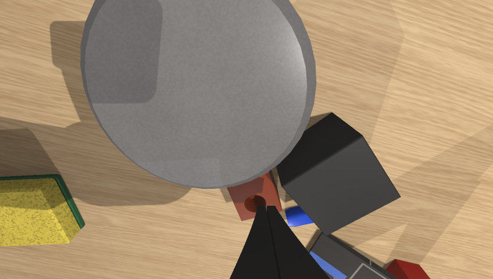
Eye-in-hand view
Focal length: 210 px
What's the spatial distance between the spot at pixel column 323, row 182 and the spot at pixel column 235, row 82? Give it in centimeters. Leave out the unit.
11
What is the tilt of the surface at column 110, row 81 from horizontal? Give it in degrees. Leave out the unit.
0
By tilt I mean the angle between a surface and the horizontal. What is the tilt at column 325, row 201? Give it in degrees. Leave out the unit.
0
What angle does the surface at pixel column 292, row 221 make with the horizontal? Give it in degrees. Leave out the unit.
8
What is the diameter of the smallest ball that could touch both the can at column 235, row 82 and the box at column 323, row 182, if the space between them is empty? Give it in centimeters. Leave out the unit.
5
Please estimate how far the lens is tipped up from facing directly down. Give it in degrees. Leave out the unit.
24
